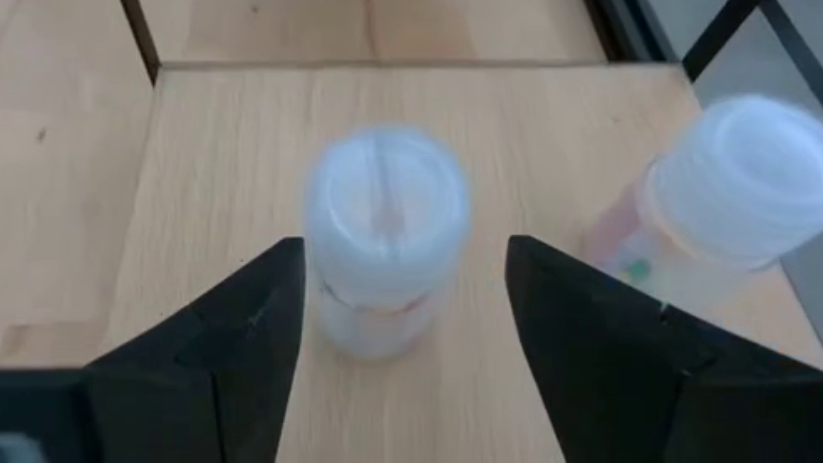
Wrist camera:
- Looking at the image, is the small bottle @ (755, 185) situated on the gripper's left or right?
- right
